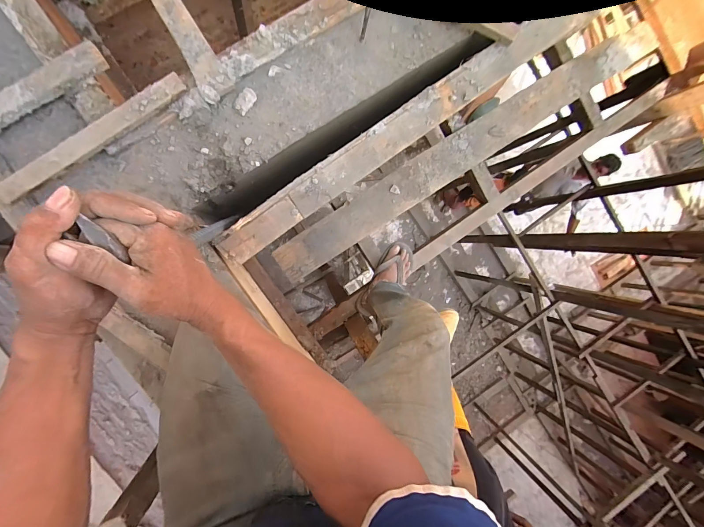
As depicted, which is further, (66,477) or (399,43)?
(399,43)

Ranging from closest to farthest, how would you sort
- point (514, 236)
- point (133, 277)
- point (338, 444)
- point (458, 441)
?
point (133, 277)
point (338, 444)
point (458, 441)
point (514, 236)

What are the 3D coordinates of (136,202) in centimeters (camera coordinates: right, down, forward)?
(-17.7, -5.0, 26.7)

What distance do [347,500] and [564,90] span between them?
1.36m

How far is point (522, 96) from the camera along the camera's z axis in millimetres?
1082

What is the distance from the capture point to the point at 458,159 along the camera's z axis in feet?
3.48

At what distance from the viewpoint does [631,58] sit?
112.6 centimetres

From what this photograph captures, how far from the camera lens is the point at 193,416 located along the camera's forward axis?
1.442 ft

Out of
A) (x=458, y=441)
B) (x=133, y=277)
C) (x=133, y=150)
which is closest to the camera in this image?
(x=133, y=277)

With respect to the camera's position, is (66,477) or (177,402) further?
(177,402)

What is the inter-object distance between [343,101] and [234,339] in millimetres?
535

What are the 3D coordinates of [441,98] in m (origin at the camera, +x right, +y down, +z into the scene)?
(0.179, -0.331, 0.651)

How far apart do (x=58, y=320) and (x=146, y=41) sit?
1.73 meters

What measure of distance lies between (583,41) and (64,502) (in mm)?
1604

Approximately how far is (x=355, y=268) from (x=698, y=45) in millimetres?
1979

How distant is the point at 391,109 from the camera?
2.106 feet

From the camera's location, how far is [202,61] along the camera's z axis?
574 mm

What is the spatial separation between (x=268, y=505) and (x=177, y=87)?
2.161 feet

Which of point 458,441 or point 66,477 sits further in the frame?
point 458,441

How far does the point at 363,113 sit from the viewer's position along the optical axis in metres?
0.64

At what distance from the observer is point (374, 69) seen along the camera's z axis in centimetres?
64.7

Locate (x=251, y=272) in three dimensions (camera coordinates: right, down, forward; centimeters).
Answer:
(-29.9, 2.7, 96.8)

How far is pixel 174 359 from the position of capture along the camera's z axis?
500 mm
